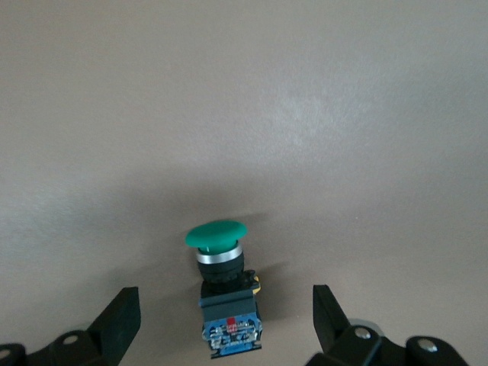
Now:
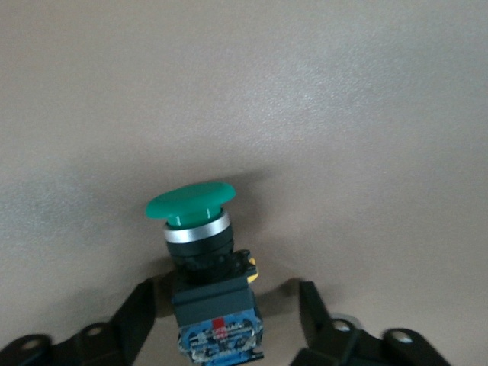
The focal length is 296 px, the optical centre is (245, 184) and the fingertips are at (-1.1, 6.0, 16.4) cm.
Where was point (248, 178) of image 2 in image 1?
[256, 218]
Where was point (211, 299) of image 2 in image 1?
[226, 304]
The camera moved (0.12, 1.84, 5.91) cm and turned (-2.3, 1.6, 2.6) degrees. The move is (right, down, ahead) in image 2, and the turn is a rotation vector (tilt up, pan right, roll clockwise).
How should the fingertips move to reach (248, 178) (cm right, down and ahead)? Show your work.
In image 1: (256, 218)
Lens distortion: small
Without the rotation = (256, 218) rotated by (2.3, -1.6, -2.6) degrees = (249, 206)
Disparity in y = 206 − 178 = 28 px
Pixels from centre = 206 − 184 = 22 px
Depth = (focal length × move down − pixels from centre × move ahead) / disparity = (296 × 1.84 − 22 × 5.91) / 28 = (544.64 − 130.02) / 28 = 414.62 / 28 = 14.8 cm
Right of the camera = (x − centre x) × depth / focal length = (248 − 245) × 14.8 / 296 = 0.2 cm
Down from the camera = (y − centre y) × depth / focal length = (178 − 184) × 14.8 / 296 = -0.3 cm
From the fingertips = (right, down, depth) − fingertips = (0.2, -0.3, 14.8) − (-1.1, 6.0, 16.4) = (1.3, -6.3, -1.6) cm
Is that point where the fingertips would close? no
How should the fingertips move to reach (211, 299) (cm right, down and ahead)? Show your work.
In image 1: (226, 304)
Lens distortion: small
Without the rotation = (226, 304) rotated by (2.3, -1.6, -2.6) degrees = (223, 292)
Disparity in x = 223 − 211 = 12 px
Pixels from centre = 223 − 245 = -22 px
Depth = (focal length × move right − pixels from centre × move ahead) / disparity = (296 × 0.12 − (-22) × 5.91) / 12 = (35.52 − (-130.02)) / 12 = 165.54 / 12 = 13.8 cm
Right of the camera = (x − centre x) × depth / focal length = (211 − 245) × 13.8 / 296 = -1.6 cm
Down from the camera = (y − centre y) × depth / focal length = (299 − 184) × 13.8 / 296 = 5.4 cm
From the fingertips = (right, down, depth) − fingertips = (-1.6, 5.4, 13.8) − (-1.1, 6.0, 16.4) = (-0.5, -0.6, -2.6) cm
Is that point where the fingertips would close? yes
